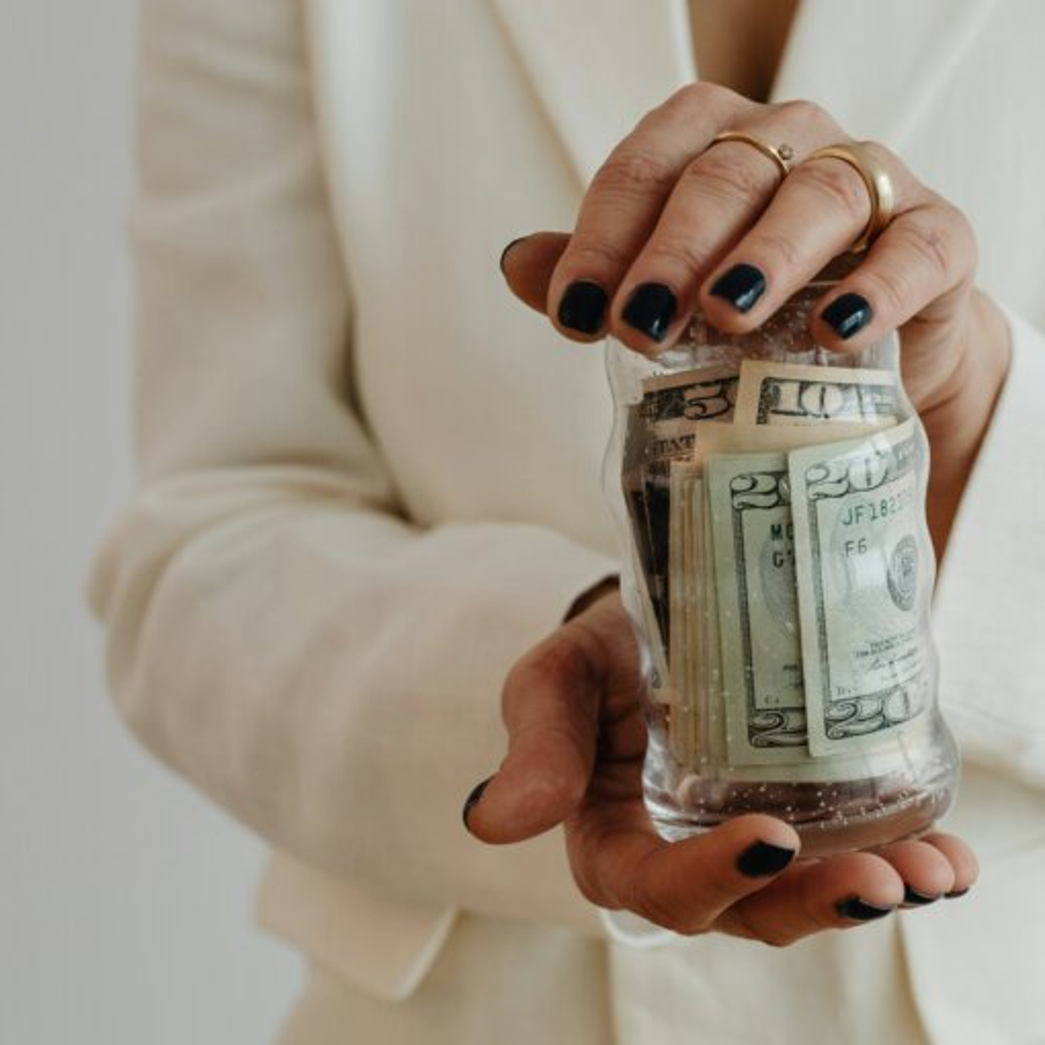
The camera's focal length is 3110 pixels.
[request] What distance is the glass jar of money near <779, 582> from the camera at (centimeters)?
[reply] 74.4
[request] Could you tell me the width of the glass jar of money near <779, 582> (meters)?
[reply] 0.074
